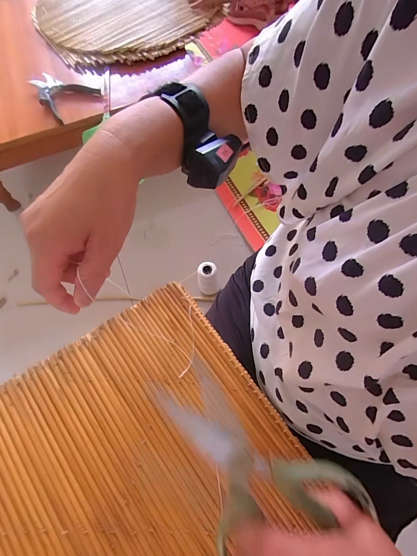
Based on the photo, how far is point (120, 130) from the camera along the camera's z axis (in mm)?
225

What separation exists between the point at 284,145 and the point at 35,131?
72.0 centimetres

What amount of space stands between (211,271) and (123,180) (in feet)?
1.666

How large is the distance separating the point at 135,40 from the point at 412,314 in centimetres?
99.2

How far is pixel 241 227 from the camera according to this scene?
0.903 meters

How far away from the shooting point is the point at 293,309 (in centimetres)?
30.7

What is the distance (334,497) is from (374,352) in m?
0.117

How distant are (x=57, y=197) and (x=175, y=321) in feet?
0.724

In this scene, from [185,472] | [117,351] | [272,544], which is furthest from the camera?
[117,351]

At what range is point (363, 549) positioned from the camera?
0.202 m

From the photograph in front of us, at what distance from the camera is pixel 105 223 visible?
22.1 centimetres

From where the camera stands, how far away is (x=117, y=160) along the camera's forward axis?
217mm

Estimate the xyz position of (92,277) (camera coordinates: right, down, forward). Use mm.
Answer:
(-89, -1, 233)

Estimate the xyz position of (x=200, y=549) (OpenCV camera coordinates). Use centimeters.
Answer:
(-0.7, 26.5, 29.6)

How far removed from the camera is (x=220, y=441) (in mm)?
335

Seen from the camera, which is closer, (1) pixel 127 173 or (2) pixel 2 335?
(1) pixel 127 173

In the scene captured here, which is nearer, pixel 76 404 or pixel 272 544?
pixel 272 544

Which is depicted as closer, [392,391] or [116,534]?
[392,391]

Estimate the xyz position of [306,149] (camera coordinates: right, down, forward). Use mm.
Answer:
(94, -123, 291)

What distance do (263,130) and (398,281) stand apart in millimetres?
192

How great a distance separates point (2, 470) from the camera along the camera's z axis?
0.305 metres

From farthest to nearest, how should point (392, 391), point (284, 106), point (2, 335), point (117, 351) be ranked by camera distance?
1. point (2, 335)
2. point (117, 351)
3. point (284, 106)
4. point (392, 391)

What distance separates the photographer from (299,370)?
30.2 cm
